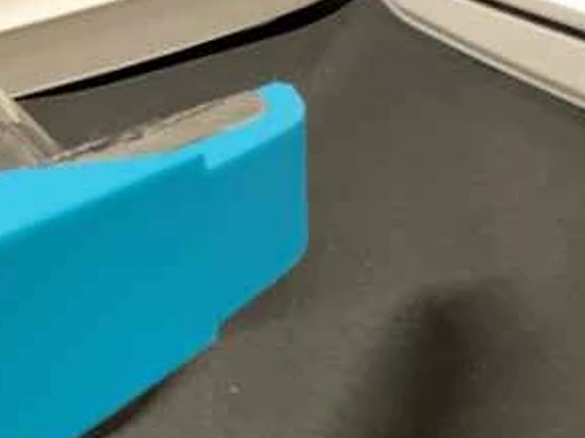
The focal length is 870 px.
Q1. Checking: how far is the point at 368,281 from my camera right now (cm)?
A1. It's about 23.0 centimetres away.

Q2. What's the camera's distance to the point at 327,21 (cm)?
A2. The depth is 33.6 centimetres.

Q3. Estimate the true distance between the point at 315,198 and the point at 333,374. [cm]
A3. Roughly 6.7 centimetres in a straight line.

Q4. Is the gap between the camera and the point at 333,374 smaller than 30 centimetres?
A4. yes

